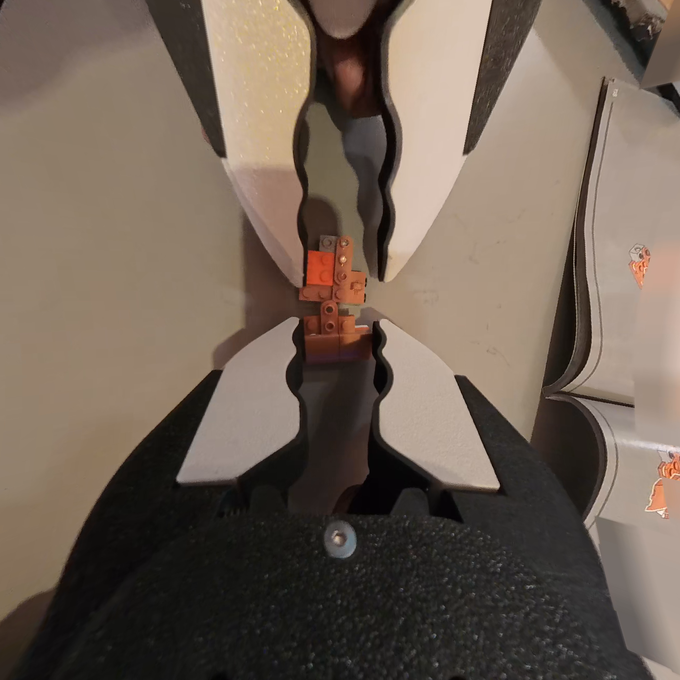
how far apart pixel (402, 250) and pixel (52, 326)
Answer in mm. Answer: approximately 162 millimetres
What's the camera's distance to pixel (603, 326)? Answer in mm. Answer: approximately 149 millimetres
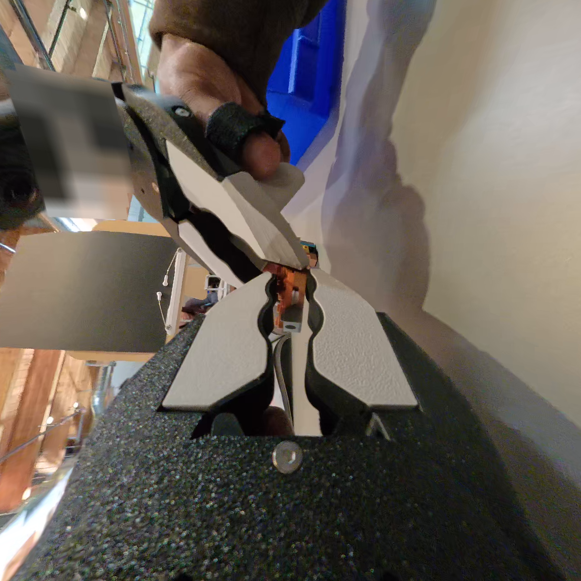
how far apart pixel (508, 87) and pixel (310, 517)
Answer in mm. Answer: approximately 172 millimetres
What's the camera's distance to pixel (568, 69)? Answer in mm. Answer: approximately 90 millimetres
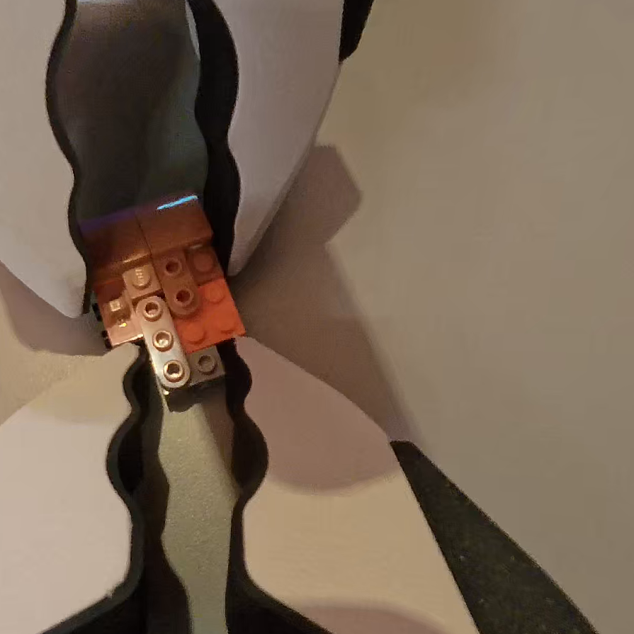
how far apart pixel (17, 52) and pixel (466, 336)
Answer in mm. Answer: approximately 123 millimetres
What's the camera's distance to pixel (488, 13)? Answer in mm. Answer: approximately 201 millimetres
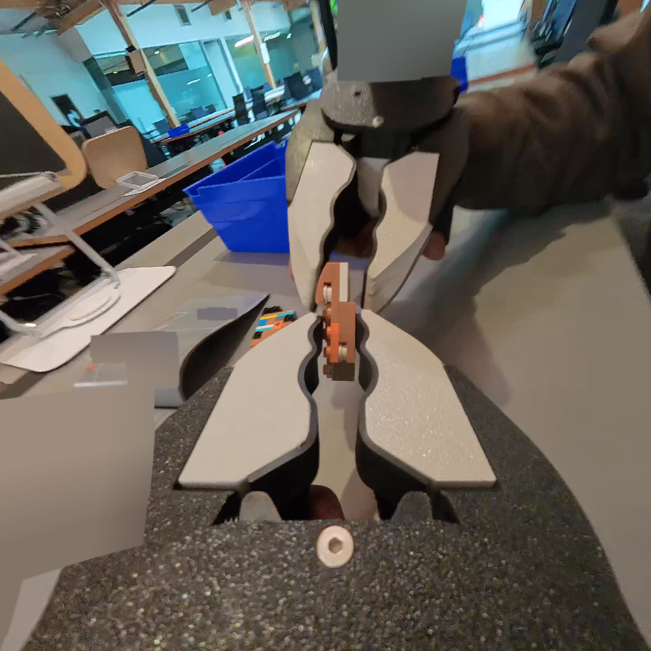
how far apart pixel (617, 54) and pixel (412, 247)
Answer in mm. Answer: approximately 275 millimetres
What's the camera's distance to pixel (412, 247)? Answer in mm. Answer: approximately 144 millimetres
